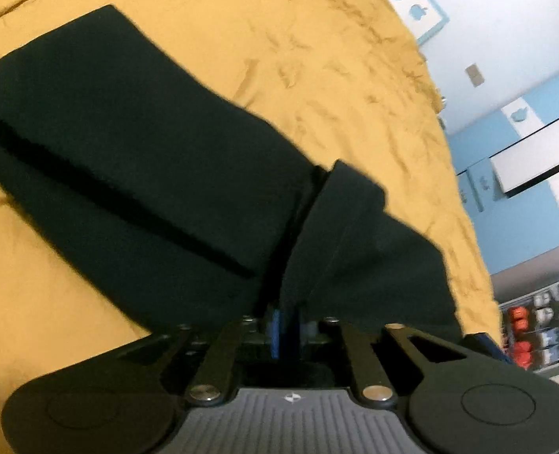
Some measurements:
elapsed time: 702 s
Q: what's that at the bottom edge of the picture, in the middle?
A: it's a black gripper, probably the one the camera is mounted on.
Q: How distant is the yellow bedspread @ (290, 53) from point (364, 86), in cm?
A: 19.4
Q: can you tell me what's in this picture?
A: a dark piece of fabric, maybe clothing, lies on a yellow cloth-covered surface, with black gripper fingers at the bottom and some blurry items off to the right.
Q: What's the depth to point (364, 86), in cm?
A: 51.9
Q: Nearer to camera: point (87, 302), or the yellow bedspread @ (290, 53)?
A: point (87, 302)
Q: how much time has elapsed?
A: 702 seconds have elapsed.
